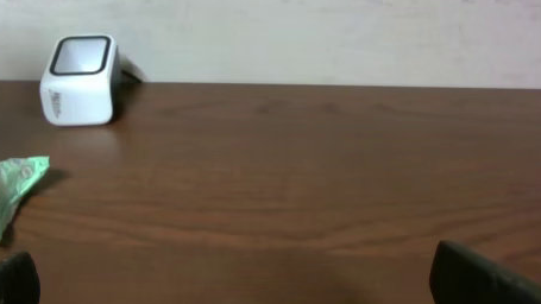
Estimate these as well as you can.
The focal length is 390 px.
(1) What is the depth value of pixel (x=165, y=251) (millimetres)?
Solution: 311
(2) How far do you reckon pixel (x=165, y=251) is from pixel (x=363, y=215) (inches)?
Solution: 7.0
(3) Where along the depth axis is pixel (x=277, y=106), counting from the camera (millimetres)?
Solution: 541
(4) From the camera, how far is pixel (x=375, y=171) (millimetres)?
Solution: 420
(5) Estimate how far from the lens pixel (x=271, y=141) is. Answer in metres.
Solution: 0.463
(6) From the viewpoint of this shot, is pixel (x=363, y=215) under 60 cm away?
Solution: yes
